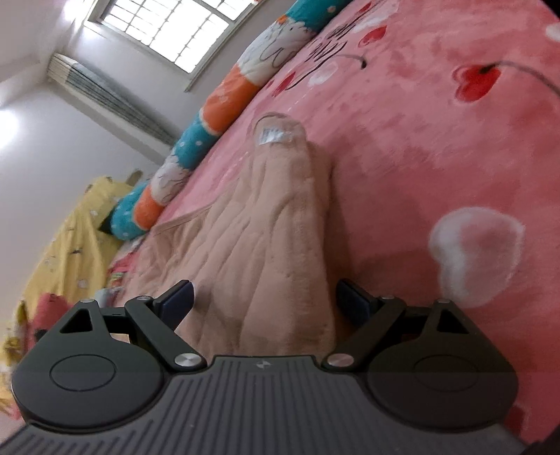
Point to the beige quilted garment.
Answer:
[266, 238]

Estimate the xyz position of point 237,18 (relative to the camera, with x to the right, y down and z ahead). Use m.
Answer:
(-0.324, -1.834, 1.705)

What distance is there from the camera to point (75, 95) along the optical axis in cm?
180.7

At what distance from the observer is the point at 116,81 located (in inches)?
75.97

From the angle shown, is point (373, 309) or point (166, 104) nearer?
point (373, 309)

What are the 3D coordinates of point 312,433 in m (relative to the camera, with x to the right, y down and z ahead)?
(0.007, 0.038, 0.035)

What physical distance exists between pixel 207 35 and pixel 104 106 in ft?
4.036

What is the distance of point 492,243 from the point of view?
79 mm

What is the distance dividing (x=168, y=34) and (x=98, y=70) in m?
0.831

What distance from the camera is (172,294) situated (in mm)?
107

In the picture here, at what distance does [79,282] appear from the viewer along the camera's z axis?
115.4 centimetres

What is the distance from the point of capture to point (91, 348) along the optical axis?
0.050 m

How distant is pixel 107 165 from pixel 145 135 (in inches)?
20.26

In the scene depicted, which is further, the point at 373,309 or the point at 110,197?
the point at 110,197

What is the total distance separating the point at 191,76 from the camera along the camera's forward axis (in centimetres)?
200.8

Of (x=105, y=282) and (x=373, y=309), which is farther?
(x=105, y=282)

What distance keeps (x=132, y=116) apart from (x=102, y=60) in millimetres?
763

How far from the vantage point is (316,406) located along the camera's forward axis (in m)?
0.042
